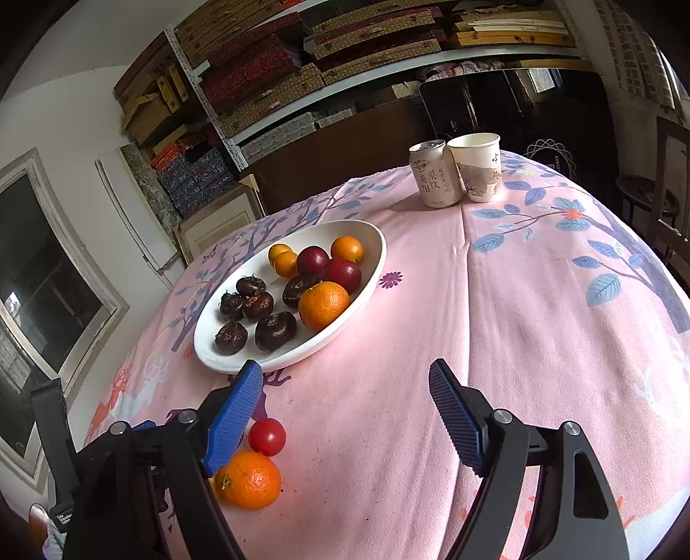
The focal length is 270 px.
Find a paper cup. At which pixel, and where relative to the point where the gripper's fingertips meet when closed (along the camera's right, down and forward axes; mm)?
(477, 168), offset (161, -192, 147)

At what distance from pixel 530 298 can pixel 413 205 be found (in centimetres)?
25.5

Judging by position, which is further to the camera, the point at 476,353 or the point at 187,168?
the point at 187,168

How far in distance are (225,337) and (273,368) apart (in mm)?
93

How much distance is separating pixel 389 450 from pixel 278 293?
0.803ft

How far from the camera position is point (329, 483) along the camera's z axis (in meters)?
0.141

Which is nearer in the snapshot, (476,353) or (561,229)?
(476,353)

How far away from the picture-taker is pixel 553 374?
12.6cm

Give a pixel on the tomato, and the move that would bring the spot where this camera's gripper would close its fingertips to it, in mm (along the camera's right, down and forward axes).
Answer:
[268,436], offset (-58, 66, 36)

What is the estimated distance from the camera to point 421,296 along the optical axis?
237 mm

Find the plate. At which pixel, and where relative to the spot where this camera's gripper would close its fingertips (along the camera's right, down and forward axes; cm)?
(380, 254), offset (3.1, -7.4, 12.6)

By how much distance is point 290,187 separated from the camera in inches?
45.96

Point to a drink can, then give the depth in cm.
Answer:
[436,177], 31.5 cm

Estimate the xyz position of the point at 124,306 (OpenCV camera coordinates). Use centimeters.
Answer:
(-117.0, 6.6, 103.6)

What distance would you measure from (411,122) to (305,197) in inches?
23.30

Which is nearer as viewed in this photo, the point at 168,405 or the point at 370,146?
the point at 168,405

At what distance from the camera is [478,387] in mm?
150

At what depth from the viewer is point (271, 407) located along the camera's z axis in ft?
0.694

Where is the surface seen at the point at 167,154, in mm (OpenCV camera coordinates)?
(-1088, -844, 1166)

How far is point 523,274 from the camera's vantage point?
0.194 m

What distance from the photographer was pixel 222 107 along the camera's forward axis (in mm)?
889
